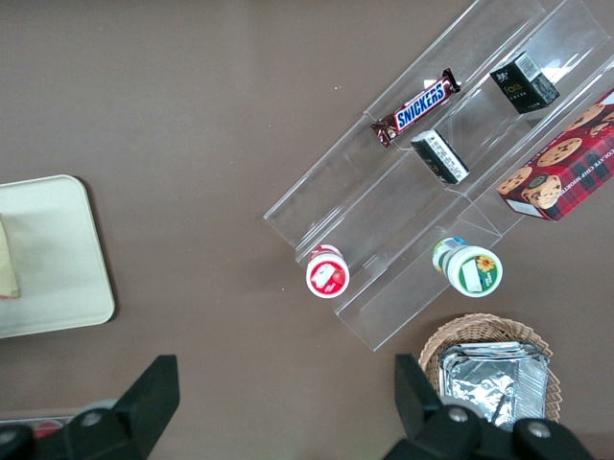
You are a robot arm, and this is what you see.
(1) Is the distance from the camera to pixel (476, 226) smaller than the distance from the camera to pixel (267, 287)? True or false?
Solution: True.
(2) How far into the scene is pixel (434, 171), counting from the camera in inches?
Solution: 19.2 in.
(3) Estimate the camera's range to pixel (165, 62). I need it in inches.
Solution: 23.1 in.
(4) Estimate how far from the lens pixel (179, 159) is. I need it in inches.
Solution: 24.1 in.
(5) please estimate depth for pixel (360, 259)
I need it in inches.
Solution: 24.8 in.
(6) Please report the distance between the lens and pixel (165, 32). I need it in inches.
Solution: 22.9 in.
(7) I need the actual distance from pixel (165, 32) to pixel (267, 287), not the on-screen one. I need it in inches.
Solution: 16.9 in.
(8) What is the Euclidean distance between pixel (179, 159) and pixel (434, 171) in inches?
Solution: 15.4 in.
